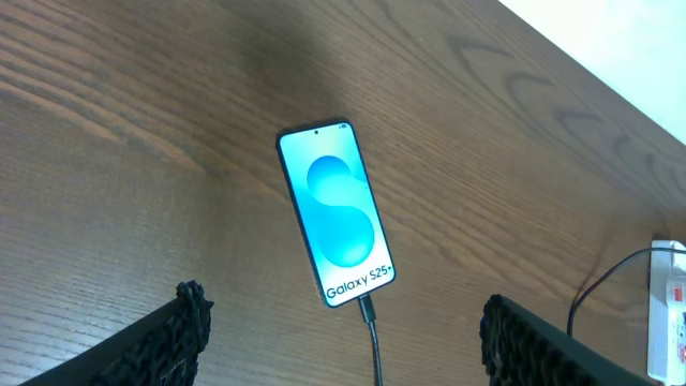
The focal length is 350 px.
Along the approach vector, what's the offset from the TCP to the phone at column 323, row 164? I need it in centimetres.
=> 21.9
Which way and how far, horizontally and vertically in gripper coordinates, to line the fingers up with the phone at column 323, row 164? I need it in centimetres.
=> left 2.0, down 4.1
